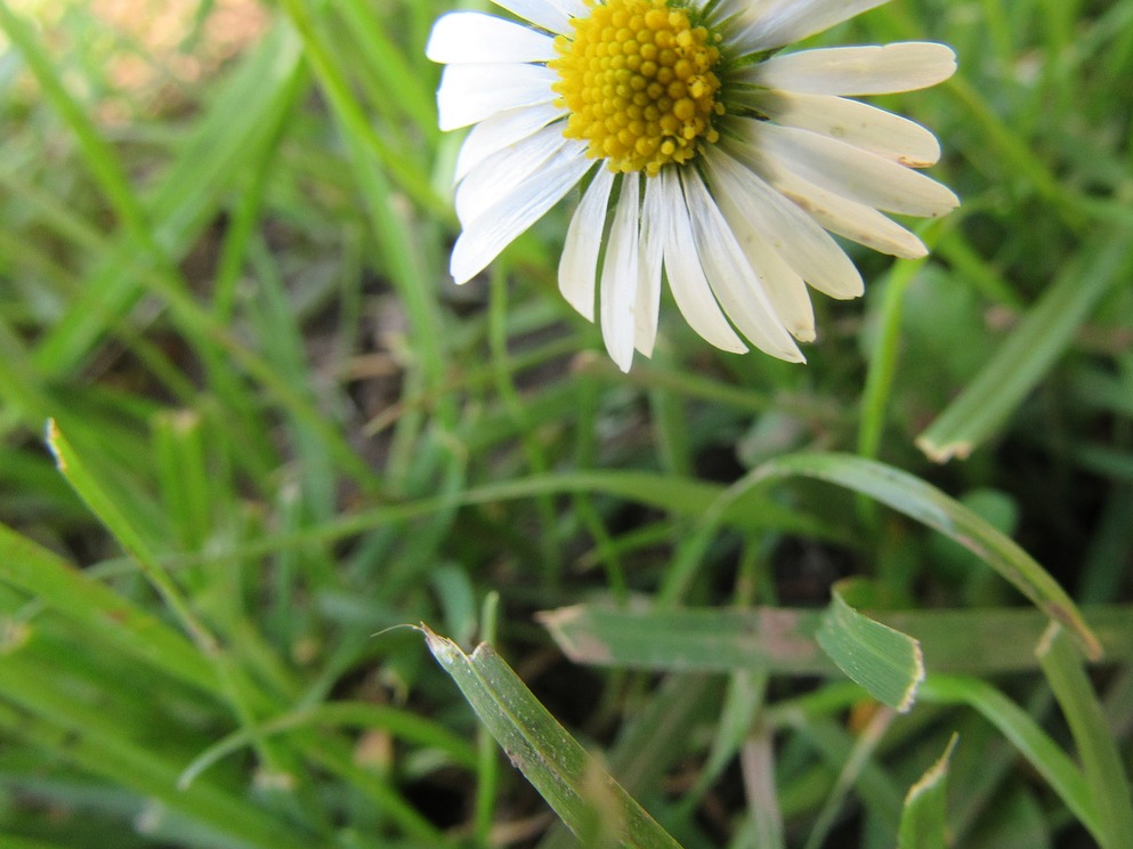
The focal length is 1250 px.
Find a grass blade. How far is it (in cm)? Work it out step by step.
Position in the image: (919, 510)
Opposite edges: (743, 478), (1093, 633)
Apparent size = √((1093 − 743)² + (633 − 478)²) = 383 px
Physical size ≈ 1.8 cm
Depth = focal length × physical size / apparent size = 1250 × 1.8 / 383 = 5.9 cm
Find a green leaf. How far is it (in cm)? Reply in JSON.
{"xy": [924, 627], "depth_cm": 6.6}
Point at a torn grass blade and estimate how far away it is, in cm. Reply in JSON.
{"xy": [872, 654], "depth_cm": 5.4}
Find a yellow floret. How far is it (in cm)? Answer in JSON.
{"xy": [638, 80], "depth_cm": 5.3}
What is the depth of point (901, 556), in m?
0.078
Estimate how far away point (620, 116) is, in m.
0.054
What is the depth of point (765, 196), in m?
0.053
